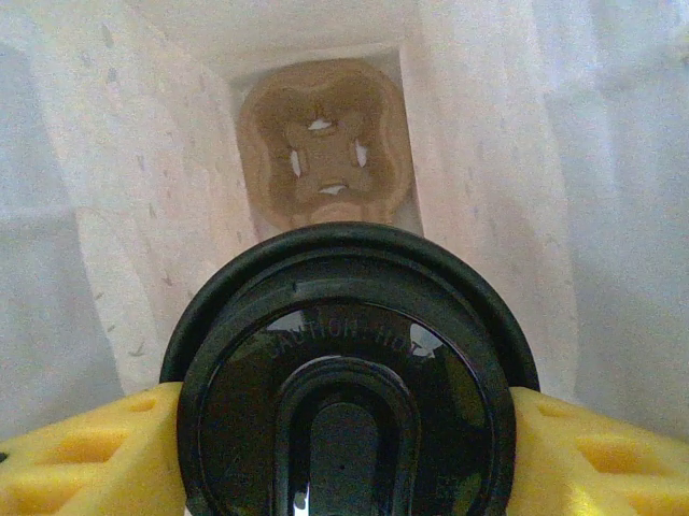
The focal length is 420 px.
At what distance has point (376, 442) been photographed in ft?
0.26

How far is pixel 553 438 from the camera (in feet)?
0.23

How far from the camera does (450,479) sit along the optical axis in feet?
0.27

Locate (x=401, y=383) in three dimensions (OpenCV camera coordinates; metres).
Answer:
(0.011, 0.024, 0.081)

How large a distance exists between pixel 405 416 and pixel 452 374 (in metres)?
0.01

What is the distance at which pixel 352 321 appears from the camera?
8.2 cm

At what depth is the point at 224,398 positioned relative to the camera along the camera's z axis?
0.275 ft

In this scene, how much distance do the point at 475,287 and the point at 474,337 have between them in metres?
0.02

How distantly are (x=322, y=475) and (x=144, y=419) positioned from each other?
0.113 ft

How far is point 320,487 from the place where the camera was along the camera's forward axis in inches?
3.18

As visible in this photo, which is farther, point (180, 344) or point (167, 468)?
point (180, 344)

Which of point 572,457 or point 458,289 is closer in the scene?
point 572,457

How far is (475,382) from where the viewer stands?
0.08m

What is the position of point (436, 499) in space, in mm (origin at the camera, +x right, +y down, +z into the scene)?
(18, 47, 82)

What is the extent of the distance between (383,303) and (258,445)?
3.7 cm

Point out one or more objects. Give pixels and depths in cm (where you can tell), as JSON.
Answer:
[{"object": "paper bag", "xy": [151, 215]}, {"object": "brown pulp cup tray", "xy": [328, 140]}, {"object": "takeout coffee", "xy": [345, 366], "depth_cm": 8.1}]

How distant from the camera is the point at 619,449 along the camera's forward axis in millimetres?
71
